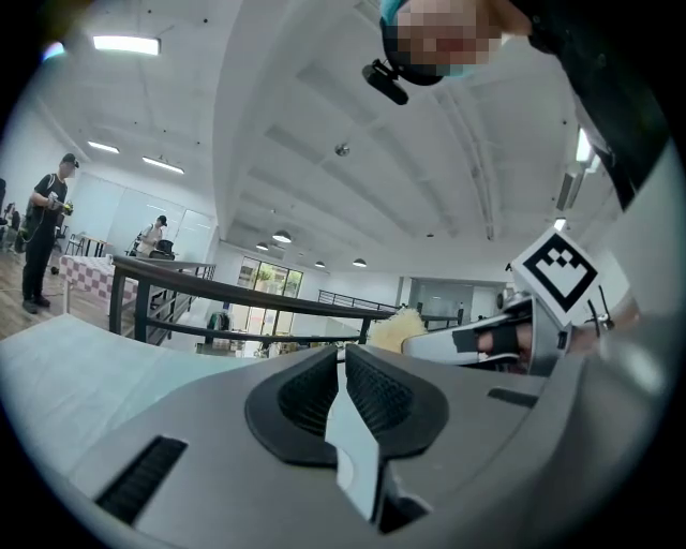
please estimate depth for the spot at (401, 280)
Use feet.
=> Looks like 19.4 ft.
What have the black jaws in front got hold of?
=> A thin, pale bluish-white object
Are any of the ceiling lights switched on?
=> Yes, some of the ceiling lights are glowing.
please estimate depth for the sponge at pixel (394, 330)
Use feet.
=> That's 0.6 ft.
Please report the distance between the lens and the spot at (429, 343). Use feet.
=> Maybe 0.4 ft.
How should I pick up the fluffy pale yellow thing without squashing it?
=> Pinch it lightly
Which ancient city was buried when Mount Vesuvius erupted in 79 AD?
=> Pompeii was buried by the eruption of Mount Vesuvius.
From the spot at (382, 364), how far is the sponge at pixel (394, 330) (feet)?
=> Best guess: 0.3 ft.
